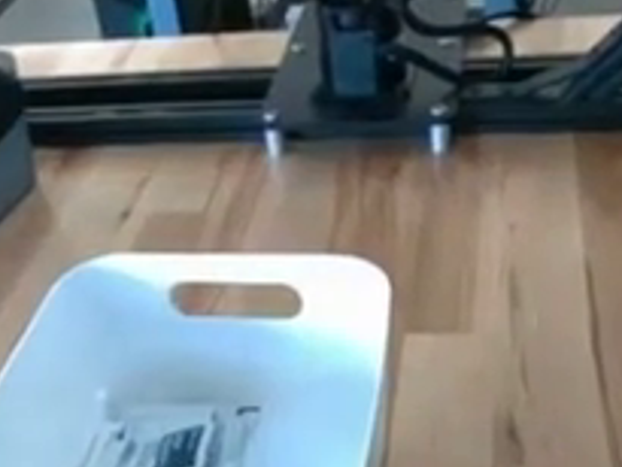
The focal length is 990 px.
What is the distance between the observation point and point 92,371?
419 millimetres

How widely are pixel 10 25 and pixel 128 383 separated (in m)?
2.975

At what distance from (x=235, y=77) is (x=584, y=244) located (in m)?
0.298

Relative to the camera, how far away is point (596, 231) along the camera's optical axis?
0.534 meters

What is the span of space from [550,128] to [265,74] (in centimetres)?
20.7

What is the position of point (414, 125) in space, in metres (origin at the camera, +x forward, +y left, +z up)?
(0.632, -0.064, 0.066)

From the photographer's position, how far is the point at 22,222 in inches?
24.25

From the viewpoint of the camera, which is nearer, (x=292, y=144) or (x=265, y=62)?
(x=292, y=144)

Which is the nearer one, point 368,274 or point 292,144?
point 368,274

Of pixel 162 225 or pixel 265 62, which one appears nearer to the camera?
pixel 162 225

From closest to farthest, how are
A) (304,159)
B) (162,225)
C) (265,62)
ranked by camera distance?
(162,225) < (304,159) < (265,62)

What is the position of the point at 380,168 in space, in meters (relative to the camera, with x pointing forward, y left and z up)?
(0.619, -0.042, 0.039)

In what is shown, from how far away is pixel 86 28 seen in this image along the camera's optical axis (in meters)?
3.076

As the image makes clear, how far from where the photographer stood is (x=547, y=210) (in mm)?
558

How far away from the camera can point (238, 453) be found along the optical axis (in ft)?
1.331

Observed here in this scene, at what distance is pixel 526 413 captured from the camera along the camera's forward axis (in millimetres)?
424

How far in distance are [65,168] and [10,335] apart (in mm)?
182

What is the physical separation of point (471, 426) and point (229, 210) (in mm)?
234

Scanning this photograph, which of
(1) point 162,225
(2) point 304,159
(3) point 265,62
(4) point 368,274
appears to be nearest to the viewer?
(4) point 368,274

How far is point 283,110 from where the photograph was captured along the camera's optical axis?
0.653m

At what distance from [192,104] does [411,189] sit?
18.0cm

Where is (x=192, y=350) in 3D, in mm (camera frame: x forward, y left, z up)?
(430, 52, -52)

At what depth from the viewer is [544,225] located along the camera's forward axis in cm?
54.6
